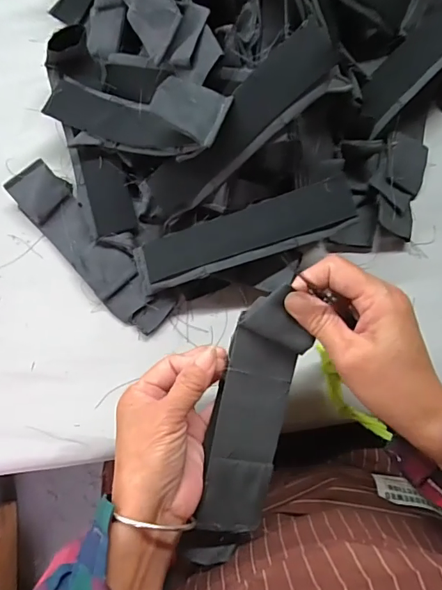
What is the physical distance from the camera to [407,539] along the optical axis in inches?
11.88

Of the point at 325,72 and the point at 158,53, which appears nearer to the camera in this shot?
the point at 325,72

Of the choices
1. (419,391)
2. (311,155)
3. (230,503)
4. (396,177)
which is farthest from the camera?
(396,177)

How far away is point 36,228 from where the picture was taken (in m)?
0.441

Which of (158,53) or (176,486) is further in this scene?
(158,53)

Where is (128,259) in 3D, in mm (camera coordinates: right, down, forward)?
(-87, -33, 418)

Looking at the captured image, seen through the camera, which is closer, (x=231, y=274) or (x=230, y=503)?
(x=230, y=503)

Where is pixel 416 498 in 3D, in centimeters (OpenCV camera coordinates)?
(16.3, 17.0, 37.0)

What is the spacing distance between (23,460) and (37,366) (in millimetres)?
81

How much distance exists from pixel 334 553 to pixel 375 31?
430 millimetres

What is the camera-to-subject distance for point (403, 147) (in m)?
0.425

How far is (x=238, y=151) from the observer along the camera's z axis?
1.163ft

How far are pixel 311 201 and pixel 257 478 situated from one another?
216 mm

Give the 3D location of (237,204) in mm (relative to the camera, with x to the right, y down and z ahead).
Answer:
(15, -79, 393)

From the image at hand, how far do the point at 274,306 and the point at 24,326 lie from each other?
0.253m

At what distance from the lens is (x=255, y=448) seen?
310mm

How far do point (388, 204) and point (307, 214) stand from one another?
95mm

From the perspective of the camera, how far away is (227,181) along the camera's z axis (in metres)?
0.380

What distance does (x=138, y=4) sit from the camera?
14.33 inches

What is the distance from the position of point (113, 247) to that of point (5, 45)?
0.876 ft

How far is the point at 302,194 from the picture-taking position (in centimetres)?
36.6

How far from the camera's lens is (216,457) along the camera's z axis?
0.306 metres

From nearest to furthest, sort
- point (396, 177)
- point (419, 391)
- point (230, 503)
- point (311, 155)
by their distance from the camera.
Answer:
point (419, 391), point (230, 503), point (311, 155), point (396, 177)
